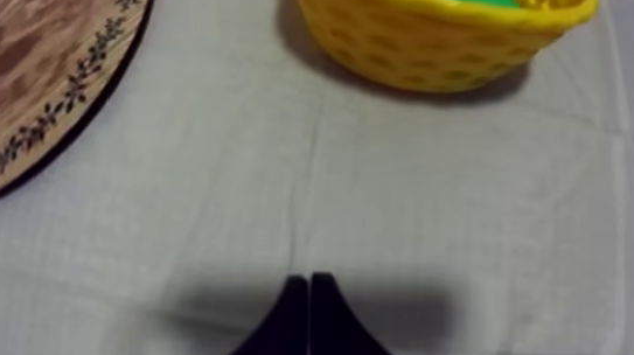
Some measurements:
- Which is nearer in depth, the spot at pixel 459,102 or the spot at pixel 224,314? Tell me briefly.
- Pretty sure it's the spot at pixel 224,314.
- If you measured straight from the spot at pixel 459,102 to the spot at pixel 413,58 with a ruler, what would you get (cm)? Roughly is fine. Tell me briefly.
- They're about 7 cm apart.
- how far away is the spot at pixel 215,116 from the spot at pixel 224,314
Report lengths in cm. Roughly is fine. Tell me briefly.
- That's roughly 12 cm.
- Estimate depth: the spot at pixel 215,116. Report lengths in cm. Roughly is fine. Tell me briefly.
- Roughly 27 cm from the viewpoint.
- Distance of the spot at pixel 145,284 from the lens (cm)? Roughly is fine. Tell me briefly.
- 23 cm from the camera.
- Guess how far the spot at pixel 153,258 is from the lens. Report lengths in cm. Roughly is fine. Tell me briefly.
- Around 24 cm.
